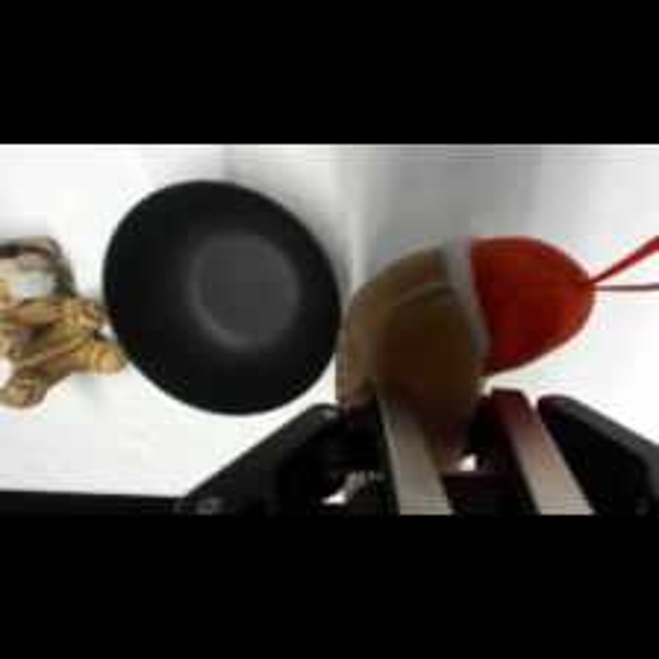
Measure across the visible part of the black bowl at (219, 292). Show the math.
Physical size ≈ 17.3 cm
Edge pixels: (222, 183), (222, 410)
Apparent size = 410 - 183 = 227 px
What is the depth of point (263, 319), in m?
0.311
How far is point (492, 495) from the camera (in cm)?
8.3
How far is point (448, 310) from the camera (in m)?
0.114
